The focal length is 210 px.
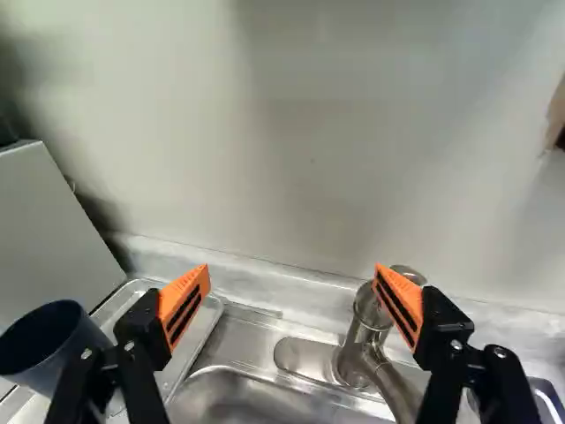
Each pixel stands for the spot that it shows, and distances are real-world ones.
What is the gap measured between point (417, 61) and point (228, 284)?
1.439 ft

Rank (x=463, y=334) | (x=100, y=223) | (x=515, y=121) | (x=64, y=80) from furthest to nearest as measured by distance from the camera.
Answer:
1. (x=100, y=223)
2. (x=64, y=80)
3. (x=515, y=121)
4. (x=463, y=334)

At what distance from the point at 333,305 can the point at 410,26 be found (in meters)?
0.384

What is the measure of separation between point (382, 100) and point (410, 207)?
0.136 m

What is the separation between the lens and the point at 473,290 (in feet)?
1.053

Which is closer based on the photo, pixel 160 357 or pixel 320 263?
pixel 160 357

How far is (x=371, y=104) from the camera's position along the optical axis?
22.4 centimetres

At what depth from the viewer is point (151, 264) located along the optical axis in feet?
1.501

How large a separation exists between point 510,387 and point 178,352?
1.362 ft

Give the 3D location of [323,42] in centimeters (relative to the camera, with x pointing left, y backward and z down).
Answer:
(-3.2, -20.6, -18.1)

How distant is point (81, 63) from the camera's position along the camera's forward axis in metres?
0.275

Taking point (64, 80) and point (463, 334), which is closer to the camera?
point (463, 334)

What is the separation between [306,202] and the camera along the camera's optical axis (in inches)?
12.22

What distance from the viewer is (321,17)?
0.195 m

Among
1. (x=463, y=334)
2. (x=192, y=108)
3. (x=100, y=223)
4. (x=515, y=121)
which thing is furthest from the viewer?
(x=100, y=223)

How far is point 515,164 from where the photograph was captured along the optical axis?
22.0 cm

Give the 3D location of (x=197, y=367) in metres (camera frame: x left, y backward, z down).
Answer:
(0.153, -0.342, 0.234)

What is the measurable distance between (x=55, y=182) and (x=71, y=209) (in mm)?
48

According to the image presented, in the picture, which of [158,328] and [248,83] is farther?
[248,83]

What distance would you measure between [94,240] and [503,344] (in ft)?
2.363

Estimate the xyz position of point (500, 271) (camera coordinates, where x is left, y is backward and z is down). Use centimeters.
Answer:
(-29.8, -29.2, 6.7)

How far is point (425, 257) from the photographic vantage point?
311mm

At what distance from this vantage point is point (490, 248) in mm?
278
